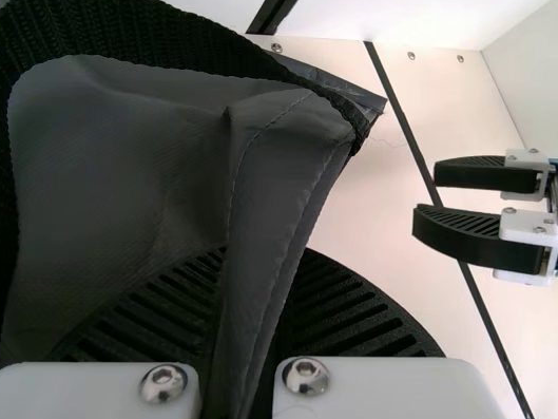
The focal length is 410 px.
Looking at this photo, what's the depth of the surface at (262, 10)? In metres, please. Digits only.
0.431
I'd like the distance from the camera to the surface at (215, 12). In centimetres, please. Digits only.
41.0
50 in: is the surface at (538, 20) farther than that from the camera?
no
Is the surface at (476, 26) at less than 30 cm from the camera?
no
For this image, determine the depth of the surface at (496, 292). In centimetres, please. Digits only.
53.3
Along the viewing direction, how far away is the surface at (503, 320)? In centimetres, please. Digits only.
52.2
